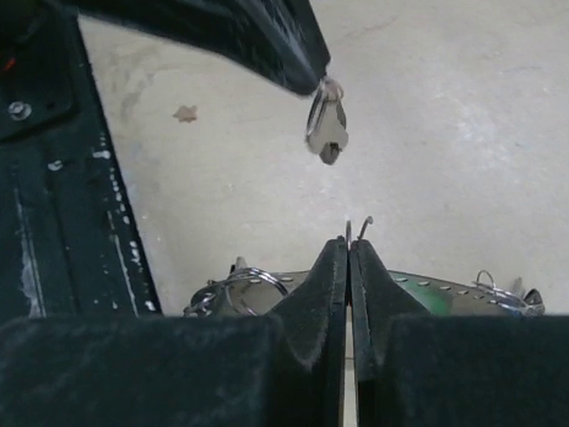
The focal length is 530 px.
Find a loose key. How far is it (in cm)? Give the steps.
Position in the image: (328, 128)
Opposite edges: (307, 120), (346, 120)
Size in the image = 346 − 307 = 39 px
Actual size ≈ 1.4 cm
Depth = focal length × actual size / size in the image = 530 × 1.4 / 39 = 19.0 cm
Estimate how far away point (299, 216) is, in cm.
32.4
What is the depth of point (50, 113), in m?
0.361
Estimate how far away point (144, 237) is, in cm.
32.7
